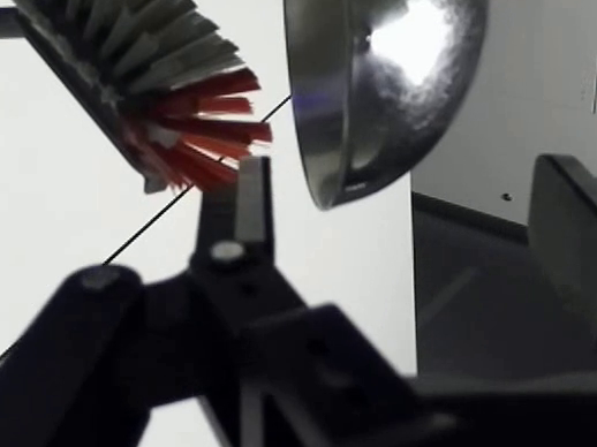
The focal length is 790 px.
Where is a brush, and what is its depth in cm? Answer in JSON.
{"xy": [146, 65], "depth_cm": 19.5}
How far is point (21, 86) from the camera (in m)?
0.455
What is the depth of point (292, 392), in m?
0.087
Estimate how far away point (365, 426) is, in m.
0.081
